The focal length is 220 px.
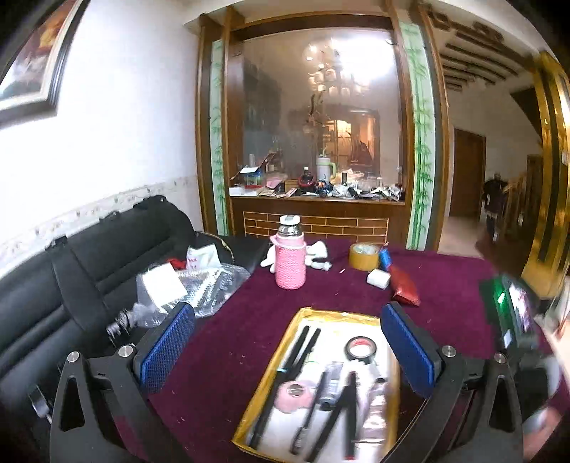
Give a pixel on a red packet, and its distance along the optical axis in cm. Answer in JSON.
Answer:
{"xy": [404, 290], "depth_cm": 47.1}

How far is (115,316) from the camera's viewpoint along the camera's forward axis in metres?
0.74

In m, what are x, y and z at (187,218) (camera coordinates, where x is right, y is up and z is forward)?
(-0.692, 0.156, 1.433)

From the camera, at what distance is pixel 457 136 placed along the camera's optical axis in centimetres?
310.2

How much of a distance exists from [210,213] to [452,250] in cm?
297.6

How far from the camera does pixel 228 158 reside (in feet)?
4.63

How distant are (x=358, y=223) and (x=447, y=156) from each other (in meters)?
0.74

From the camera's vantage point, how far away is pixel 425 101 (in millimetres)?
995

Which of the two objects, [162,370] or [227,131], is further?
[227,131]

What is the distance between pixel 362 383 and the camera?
277 millimetres

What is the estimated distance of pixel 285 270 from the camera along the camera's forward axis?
537 millimetres

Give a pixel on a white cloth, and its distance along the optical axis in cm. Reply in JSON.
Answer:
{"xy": [319, 254], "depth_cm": 69.2}

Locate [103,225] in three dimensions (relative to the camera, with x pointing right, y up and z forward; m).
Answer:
(-0.989, 0.083, 0.881)

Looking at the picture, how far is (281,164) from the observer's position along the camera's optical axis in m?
1.49

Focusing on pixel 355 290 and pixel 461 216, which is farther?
pixel 461 216

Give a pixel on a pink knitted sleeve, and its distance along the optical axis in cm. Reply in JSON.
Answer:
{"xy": [290, 261], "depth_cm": 52.5}

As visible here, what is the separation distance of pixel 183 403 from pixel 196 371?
0.07 meters

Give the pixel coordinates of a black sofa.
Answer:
(71, 285)

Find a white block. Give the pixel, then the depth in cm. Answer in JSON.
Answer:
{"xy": [378, 278], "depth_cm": 54.9}

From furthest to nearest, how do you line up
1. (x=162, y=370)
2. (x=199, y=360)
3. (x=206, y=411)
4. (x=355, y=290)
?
1. (x=355, y=290)
2. (x=199, y=360)
3. (x=206, y=411)
4. (x=162, y=370)

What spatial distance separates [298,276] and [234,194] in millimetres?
1081

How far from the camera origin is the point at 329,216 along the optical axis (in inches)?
51.51
